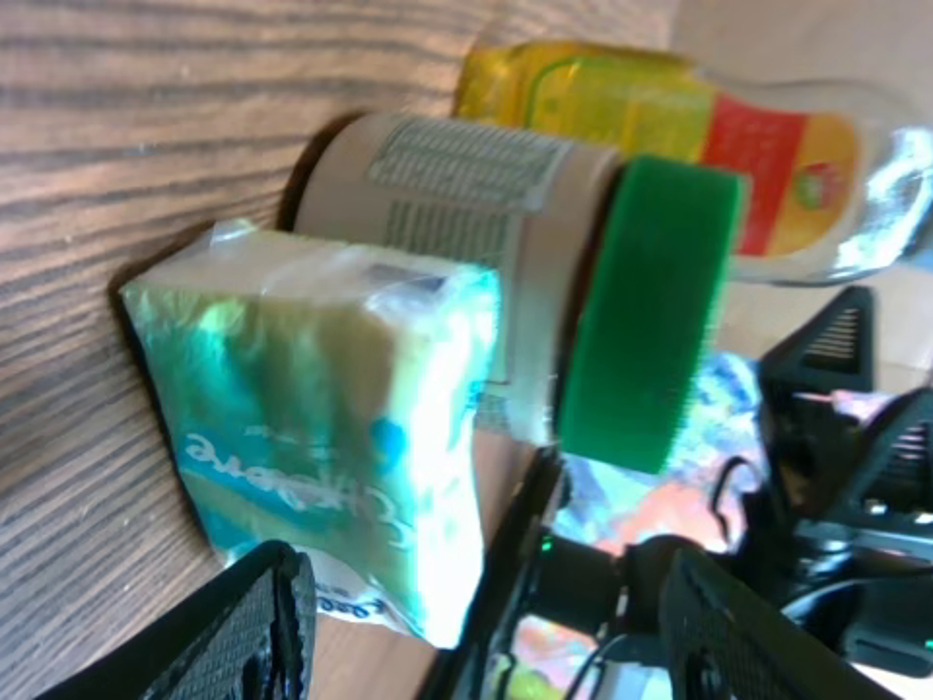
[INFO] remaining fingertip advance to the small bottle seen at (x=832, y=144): 4.1 inches.
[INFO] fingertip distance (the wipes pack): 1.7 inches.
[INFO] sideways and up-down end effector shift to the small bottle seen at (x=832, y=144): Right 3.7 inches, up 1.9 inches.
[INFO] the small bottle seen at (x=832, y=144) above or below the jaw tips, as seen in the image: Above.
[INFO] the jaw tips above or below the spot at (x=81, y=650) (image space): Above.
